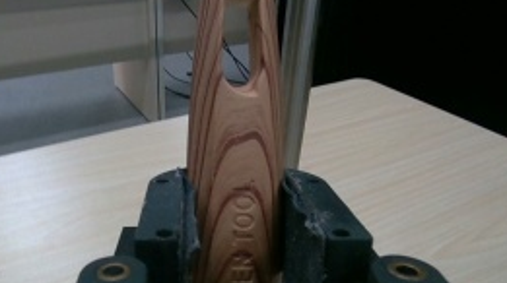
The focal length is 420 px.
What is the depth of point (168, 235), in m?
0.081
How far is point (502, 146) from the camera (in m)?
0.548
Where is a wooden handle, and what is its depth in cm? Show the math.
Location: (236, 138)
Opposite edges: (195, 185), (278, 185)
Size in the image = 278 − 195 = 83 px
Real size ≈ 2.0 cm
Distance from the camera = focal length × real size / size in the image = 420 × 2.0 / 83 = 10.1 cm
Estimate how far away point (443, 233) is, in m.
0.396
